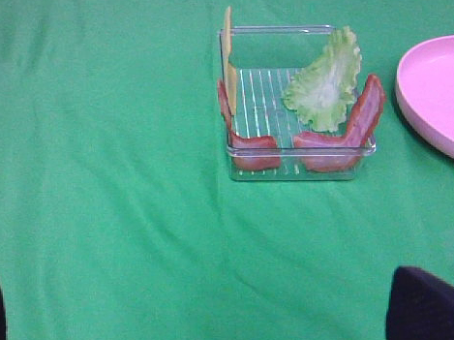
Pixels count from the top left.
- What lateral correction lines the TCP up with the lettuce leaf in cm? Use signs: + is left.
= -14.6
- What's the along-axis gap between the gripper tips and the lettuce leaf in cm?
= 41.7
